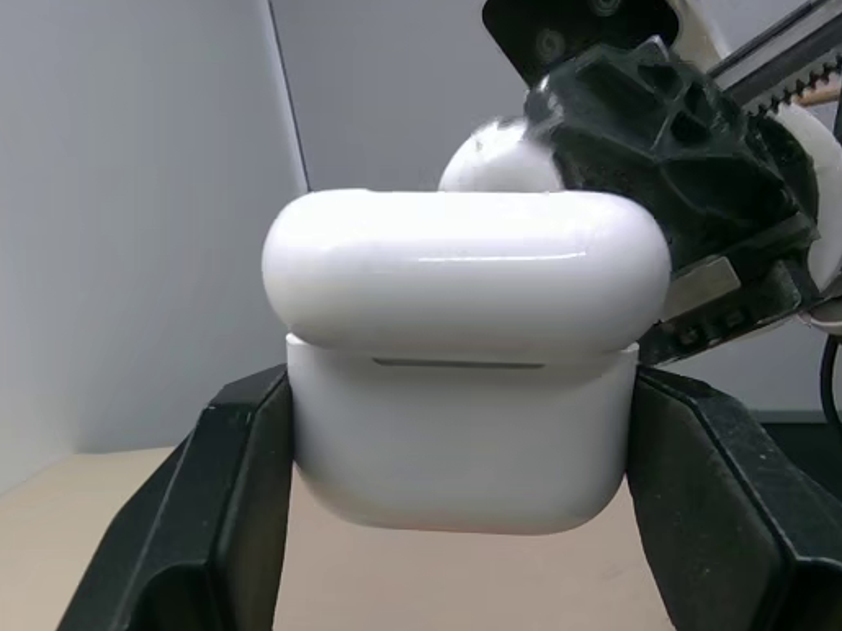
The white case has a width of 4.8 cm.
